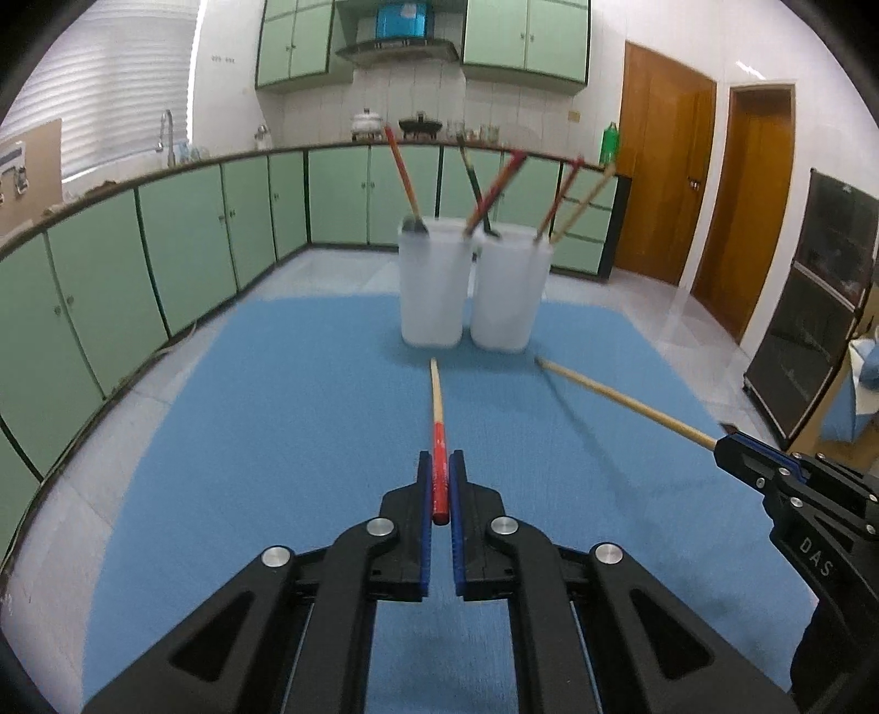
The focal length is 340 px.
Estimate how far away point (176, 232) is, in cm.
98.7
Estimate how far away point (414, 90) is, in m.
1.810
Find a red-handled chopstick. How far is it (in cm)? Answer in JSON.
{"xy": [480, 206], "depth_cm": 25.3}
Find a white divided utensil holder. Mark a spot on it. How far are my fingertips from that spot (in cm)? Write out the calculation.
Where the fingertips would meet: pixel (437, 460), depth ≈ 13.1 cm
White divided utensil holder: pixel (434, 266), depth ≈ 29.0 cm
Forward = object depth - fingertip depth = 29.0 - 13.1 = 15.9 cm
Right of the fingertips ≈ -0.3 cm
Down from the fingertips ≈ -12.9 cm
Straight-line distance = √(forward² + right² + down²) = √(15.9² + (-0.3)² + (-12.9)²) = 20.5 cm
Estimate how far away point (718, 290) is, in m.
1.929
